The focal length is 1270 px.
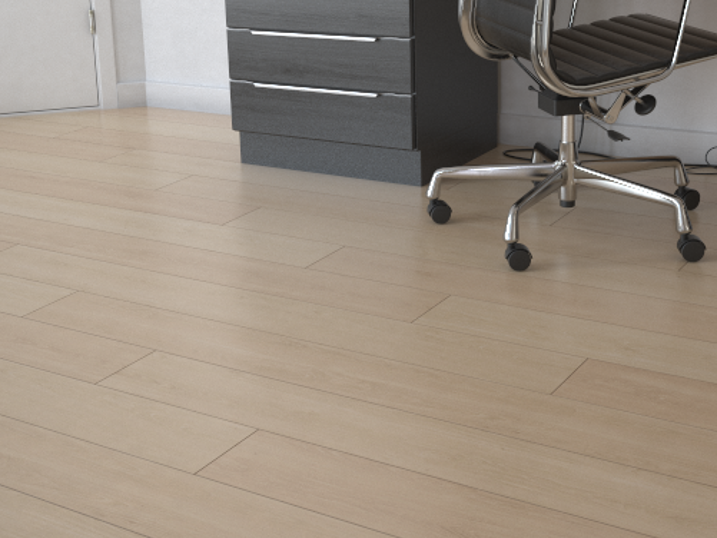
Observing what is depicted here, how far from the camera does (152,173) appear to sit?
12.4 ft

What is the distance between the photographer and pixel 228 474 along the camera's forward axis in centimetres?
204

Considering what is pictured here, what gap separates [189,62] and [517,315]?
229 centimetres

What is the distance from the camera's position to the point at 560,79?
2.78m

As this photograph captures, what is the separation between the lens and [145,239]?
3.18m

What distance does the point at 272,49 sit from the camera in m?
3.62

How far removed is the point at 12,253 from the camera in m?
3.10

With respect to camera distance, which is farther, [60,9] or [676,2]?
[60,9]

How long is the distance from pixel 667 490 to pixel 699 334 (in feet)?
2.05

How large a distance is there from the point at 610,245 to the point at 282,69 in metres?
1.12

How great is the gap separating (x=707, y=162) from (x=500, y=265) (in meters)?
1.00

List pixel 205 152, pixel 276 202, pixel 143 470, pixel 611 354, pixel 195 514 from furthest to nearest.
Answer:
pixel 205 152
pixel 276 202
pixel 611 354
pixel 143 470
pixel 195 514

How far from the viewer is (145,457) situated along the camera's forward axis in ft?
6.88

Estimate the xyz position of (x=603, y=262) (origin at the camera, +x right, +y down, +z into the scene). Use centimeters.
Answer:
(55, -2, 293)

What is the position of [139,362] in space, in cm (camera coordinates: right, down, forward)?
(-42, 18, 246)

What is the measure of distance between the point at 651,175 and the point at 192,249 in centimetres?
135

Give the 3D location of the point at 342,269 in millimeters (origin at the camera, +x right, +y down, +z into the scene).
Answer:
(-37, 1, 2932)

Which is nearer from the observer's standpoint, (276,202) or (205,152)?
(276,202)

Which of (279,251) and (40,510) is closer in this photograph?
(40,510)

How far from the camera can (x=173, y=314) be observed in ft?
8.84

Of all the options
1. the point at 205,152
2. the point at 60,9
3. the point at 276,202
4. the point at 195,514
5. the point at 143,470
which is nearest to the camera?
the point at 195,514

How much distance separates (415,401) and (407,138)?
135 centimetres

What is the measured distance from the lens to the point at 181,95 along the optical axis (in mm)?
4602
